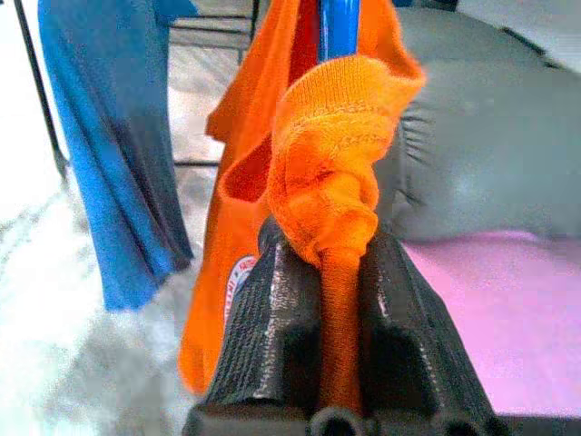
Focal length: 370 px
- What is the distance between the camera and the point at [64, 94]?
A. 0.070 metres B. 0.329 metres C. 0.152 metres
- B. 0.329 metres
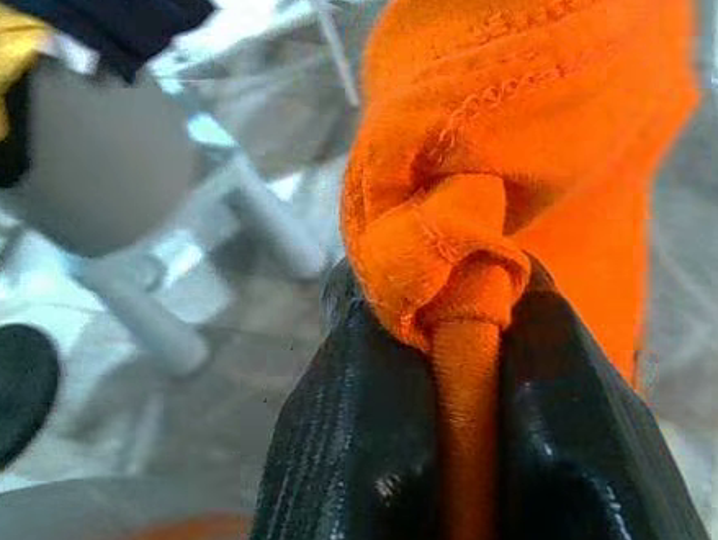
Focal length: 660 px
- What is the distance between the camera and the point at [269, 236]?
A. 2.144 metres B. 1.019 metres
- B. 1.019 metres
